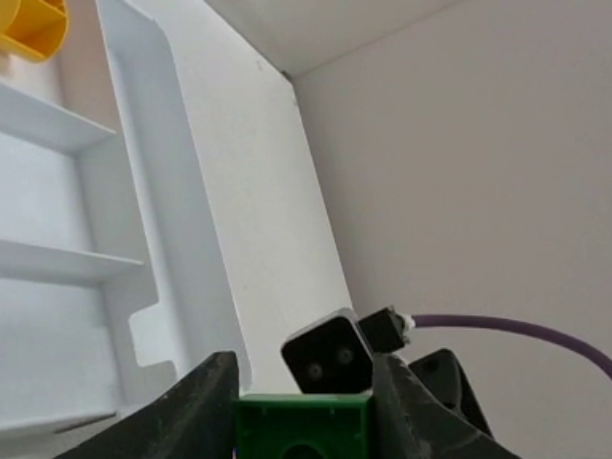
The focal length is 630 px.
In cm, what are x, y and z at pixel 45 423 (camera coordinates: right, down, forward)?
(-10.7, 8.0, 25.4)

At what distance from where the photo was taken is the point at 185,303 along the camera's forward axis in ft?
1.381

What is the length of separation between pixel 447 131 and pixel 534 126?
0.360 feet

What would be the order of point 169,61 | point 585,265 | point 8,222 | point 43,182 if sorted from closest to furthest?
point 8,222, point 43,182, point 169,61, point 585,265

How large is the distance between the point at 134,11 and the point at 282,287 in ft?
0.910

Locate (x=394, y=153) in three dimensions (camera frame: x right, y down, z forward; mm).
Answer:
(119, -100, 845)

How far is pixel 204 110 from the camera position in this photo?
1.922ft

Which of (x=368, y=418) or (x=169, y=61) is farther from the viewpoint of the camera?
(x=169, y=61)

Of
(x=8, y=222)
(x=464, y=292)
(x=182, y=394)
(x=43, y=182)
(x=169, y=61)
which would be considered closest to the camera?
(x=182, y=394)

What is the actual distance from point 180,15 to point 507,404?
1.834 feet

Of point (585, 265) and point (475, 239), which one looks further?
point (475, 239)

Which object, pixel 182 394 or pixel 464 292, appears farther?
pixel 464 292

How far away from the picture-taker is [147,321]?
0.388 metres

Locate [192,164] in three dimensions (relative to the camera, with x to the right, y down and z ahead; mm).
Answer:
(-77, -43, 435)

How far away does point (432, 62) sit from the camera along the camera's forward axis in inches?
33.26

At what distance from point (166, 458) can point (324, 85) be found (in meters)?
0.857

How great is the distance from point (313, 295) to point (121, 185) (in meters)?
0.339

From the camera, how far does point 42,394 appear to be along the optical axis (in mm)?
291

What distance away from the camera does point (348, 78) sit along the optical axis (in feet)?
2.926

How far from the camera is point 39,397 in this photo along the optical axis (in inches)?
11.37

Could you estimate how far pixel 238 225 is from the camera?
0.563 meters

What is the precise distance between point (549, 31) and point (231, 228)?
0.505m

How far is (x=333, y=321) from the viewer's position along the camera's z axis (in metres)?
0.305
